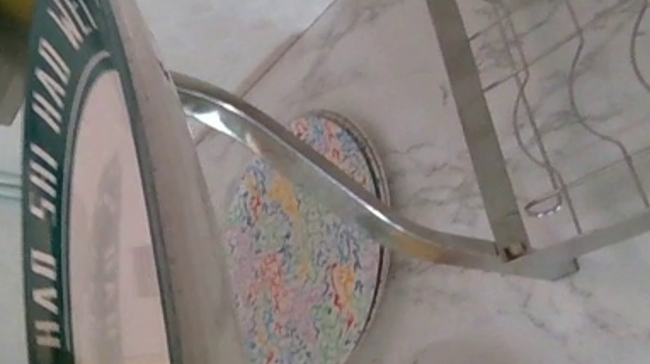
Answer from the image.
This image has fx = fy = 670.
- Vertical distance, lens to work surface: 37.2 cm
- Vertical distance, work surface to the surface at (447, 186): 0.0 cm
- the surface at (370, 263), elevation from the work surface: 1.9 cm
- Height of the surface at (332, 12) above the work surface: 0.0 cm
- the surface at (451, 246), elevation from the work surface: 10.6 cm
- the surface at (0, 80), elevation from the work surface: 34.2 cm
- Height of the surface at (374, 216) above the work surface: 15.4 cm
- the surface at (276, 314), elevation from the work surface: 1.6 cm
